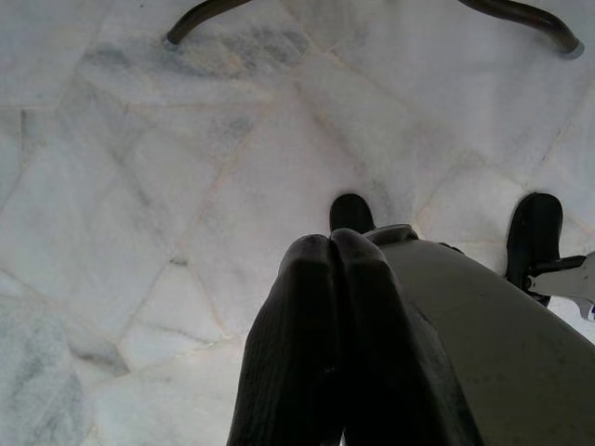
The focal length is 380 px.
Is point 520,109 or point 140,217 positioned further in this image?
point 140,217

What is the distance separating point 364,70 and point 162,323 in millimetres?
566

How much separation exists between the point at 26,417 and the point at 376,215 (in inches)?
30.61

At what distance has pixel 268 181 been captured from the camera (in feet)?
2.134

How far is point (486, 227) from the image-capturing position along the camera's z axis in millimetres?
626

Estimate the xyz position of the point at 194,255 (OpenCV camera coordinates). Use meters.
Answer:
(-0.189, 0.060, 0.676)

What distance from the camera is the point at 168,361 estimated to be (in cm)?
70.0

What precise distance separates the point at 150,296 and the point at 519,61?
0.736 metres

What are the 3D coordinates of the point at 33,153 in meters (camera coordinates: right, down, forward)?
(-0.491, -0.123, 0.694)

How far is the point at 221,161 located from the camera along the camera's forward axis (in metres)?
0.655

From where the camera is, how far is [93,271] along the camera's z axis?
0.700m

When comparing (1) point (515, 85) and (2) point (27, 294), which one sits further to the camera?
(2) point (27, 294)

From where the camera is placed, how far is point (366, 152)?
0.632 meters

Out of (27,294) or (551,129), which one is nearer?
(551,129)

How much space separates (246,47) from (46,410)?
0.777 metres

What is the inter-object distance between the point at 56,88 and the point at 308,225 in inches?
20.13

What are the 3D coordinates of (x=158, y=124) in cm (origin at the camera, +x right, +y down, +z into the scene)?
(-24.9, -16.9, 66.2)

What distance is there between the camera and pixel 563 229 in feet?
2.022

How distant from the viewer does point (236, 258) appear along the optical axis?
2.193 ft

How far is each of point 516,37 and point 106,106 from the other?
0.690 m

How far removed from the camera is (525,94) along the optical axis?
60.5cm
